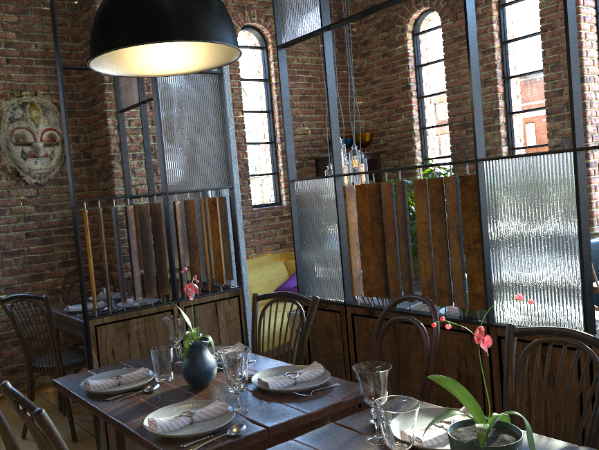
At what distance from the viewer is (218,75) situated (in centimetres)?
349

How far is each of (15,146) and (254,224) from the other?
7.58 feet

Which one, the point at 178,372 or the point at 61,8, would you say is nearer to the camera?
the point at 178,372

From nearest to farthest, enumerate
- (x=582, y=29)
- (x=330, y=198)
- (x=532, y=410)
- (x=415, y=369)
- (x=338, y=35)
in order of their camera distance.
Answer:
1. (x=532, y=410)
2. (x=415, y=369)
3. (x=330, y=198)
4. (x=582, y=29)
5. (x=338, y=35)

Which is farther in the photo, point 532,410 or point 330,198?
point 330,198

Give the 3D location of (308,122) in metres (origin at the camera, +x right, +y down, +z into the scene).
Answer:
(0.09, -1.04, 6.26)

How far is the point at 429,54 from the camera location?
6.17 meters

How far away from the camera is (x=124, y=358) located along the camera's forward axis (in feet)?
10.1

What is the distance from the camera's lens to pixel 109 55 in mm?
2159

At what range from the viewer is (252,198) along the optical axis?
5953 mm

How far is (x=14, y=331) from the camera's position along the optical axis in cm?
436

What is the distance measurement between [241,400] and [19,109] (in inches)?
132

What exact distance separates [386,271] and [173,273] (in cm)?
121

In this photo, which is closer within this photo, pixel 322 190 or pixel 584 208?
pixel 584 208

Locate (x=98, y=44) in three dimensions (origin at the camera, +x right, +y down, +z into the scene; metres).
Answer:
(-0.64, -0.57, 1.88)

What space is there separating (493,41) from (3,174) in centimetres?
421

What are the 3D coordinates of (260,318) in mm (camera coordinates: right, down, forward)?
(-182, 431, 2823)

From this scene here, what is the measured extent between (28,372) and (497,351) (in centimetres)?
272

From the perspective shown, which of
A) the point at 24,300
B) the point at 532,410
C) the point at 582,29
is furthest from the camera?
the point at 582,29

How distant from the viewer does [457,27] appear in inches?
226

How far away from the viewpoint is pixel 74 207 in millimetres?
2917

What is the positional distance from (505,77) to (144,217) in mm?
3752

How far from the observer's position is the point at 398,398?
1359 mm
